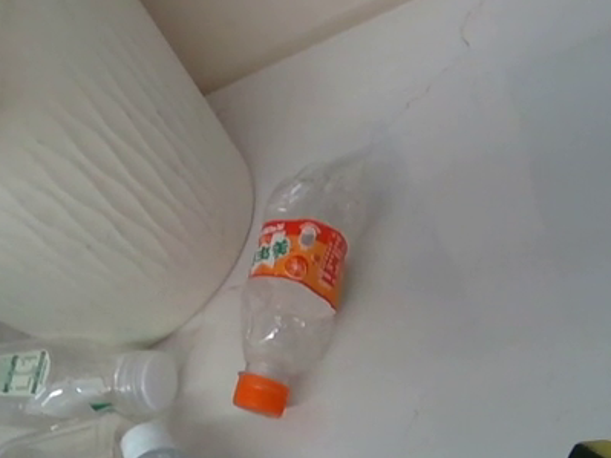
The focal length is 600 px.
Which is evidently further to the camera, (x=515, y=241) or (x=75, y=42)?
(x=515, y=241)

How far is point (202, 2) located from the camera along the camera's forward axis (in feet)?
1.68

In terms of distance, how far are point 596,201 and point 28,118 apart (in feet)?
1.00

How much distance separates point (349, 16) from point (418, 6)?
0.192 ft

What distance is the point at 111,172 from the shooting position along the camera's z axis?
32.7cm

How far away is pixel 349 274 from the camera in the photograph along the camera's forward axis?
394mm

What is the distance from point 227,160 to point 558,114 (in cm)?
22.1

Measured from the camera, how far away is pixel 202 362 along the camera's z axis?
15.93 inches

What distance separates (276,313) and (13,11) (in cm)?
20.1

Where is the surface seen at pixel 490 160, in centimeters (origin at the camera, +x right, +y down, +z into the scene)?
(11.8, -4.4, 39.8)

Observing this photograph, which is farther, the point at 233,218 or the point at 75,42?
the point at 233,218

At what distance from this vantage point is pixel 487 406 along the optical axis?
12.34 inches

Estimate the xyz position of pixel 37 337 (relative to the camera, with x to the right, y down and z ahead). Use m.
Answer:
(-0.187, 0.076, 0.403)

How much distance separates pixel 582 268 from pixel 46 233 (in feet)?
0.95

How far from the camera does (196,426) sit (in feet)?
1.24

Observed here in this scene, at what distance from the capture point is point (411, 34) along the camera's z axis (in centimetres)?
49.7

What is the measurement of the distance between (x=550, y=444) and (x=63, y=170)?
276 mm

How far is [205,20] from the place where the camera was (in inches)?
20.62

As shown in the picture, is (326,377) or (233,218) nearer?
(326,377)

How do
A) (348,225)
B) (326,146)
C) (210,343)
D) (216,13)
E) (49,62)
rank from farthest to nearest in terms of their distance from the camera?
(216,13) > (326,146) > (210,343) > (348,225) > (49,62)

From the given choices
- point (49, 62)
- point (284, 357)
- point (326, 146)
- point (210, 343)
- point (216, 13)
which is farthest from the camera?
point (216, 13)

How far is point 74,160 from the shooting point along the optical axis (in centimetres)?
30.5

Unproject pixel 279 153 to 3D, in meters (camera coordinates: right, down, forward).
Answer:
(-0.022, -0.060, 0.487)
